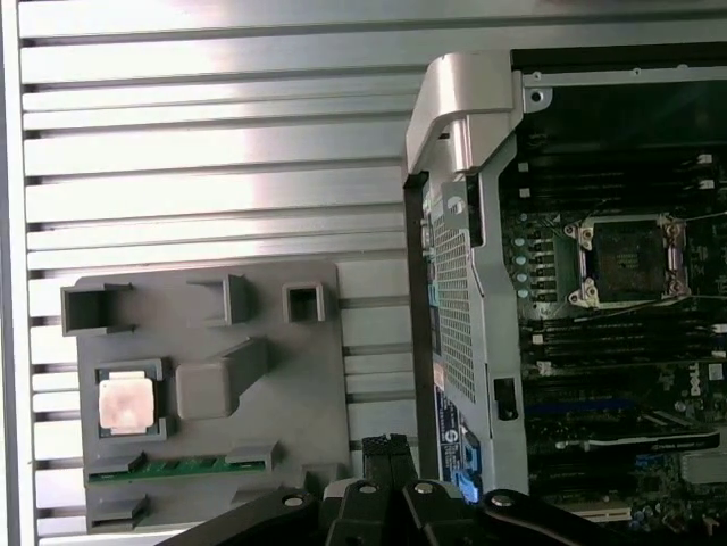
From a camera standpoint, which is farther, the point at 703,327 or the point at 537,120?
the point at 703,327

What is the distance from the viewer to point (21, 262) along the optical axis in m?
0.378

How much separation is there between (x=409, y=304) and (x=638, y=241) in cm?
19.4

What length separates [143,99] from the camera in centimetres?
38.5

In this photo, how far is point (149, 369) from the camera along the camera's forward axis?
360mm

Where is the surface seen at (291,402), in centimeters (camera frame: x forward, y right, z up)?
(37.3, -5.8, -10.3)

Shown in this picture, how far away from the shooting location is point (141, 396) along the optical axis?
0.355 meters

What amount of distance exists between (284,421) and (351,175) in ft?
0.700

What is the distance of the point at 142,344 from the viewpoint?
0.371 meters

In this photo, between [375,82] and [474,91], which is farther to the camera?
[375,82]

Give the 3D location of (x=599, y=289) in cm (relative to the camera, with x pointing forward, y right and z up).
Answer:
(36.3, 19.3, -1.0)

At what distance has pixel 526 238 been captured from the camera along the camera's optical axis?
14.37 inches

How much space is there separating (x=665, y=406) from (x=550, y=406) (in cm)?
9.9

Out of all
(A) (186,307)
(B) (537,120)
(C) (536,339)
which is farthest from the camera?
(A) (186,307)

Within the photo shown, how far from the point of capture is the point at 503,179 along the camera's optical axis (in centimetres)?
36.2

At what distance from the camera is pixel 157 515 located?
14.42 inches

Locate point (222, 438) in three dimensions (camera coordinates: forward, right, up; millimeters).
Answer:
(370, -115, -132)

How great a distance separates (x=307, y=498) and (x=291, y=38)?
1.274 feet

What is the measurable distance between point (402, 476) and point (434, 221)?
21.7 cm

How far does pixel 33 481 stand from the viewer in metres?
0.373

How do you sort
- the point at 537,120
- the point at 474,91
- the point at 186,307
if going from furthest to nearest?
the point at 186,307
the point at 537,120
the point at 474,91

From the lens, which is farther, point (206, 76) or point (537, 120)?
point (206, 76)
